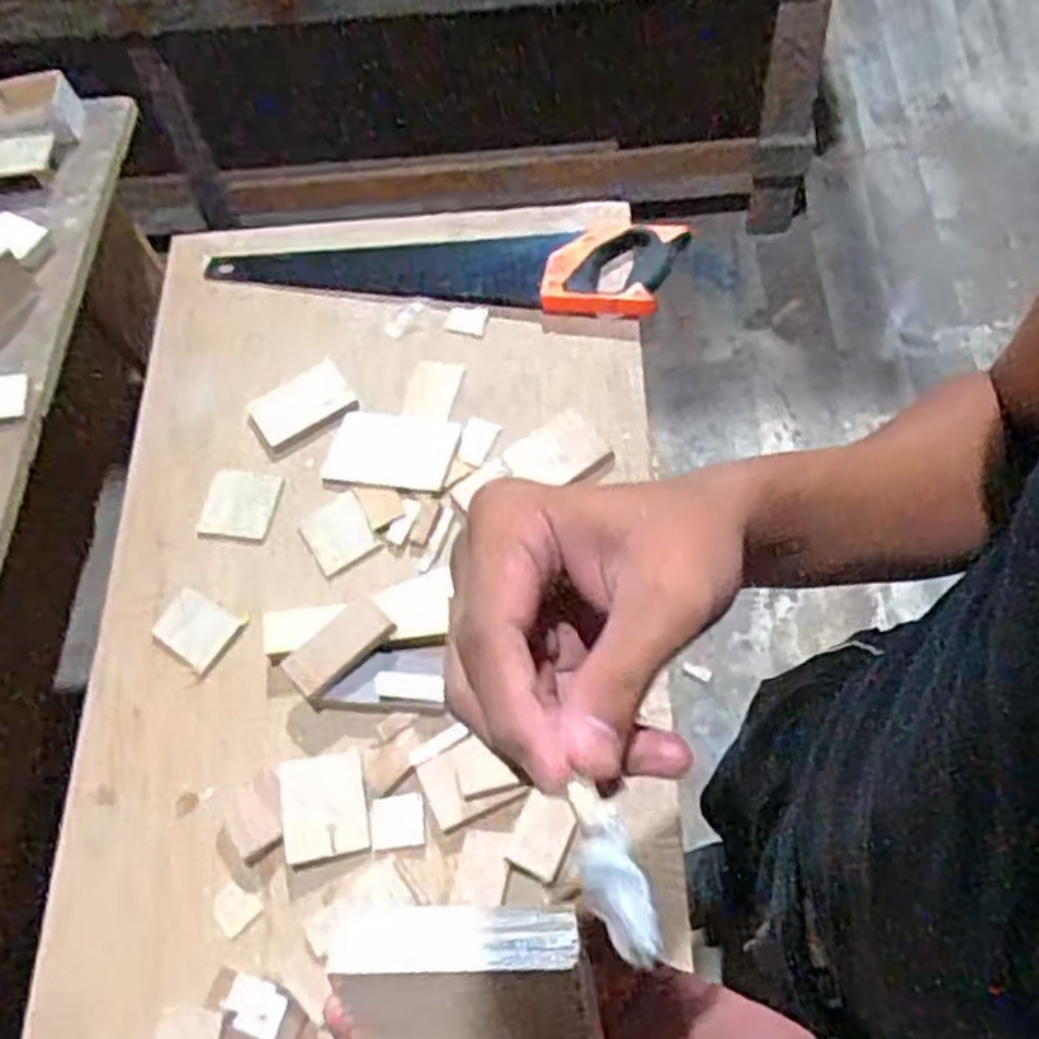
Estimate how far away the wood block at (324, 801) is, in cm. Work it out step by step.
Edges: (315, 756), (330, 861)
Actual size ≈ 8.8 cm
Size in the image = √((330 - 315)² + (861 - 756)²) = 106 px
Focal length ≈ 890 px
Distance from the camera = focal length × actual size / size in the image = 890 × 8.8 / 106 = 73.9 cm
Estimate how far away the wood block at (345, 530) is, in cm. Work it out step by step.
Edges: (321, 505), (357, 564)
Actual size ≈ 6.7 cm
Size in the image = √((357 - 321)² + (564 - 505)²) = 69 px
Distance from the camera = focal length × actual size / size in the image = 890 × 6.7 / 69 = 86.4 cm
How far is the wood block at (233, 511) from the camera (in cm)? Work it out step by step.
Edges: (204, 500), (275, 511)
Actual size ≈ 7.1 cm
Size in the image = √((275 - 204)² + (511 - 500)²) = 72 px
Distance from the camera = focal length × actual size / size in the image = 890 × 7.1 / 72 = 87.8 cm
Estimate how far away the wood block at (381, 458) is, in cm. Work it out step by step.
Edges: (330, 445), (453, 459)
Actual size ≈ 12.0 cm
Size in the image = √((453 - 330)² + (459 - 445)²) = 124 px
Distance from the camera = focal length × actual size / size in the image = 890 × 12.0 / 124 = 86.1 cm
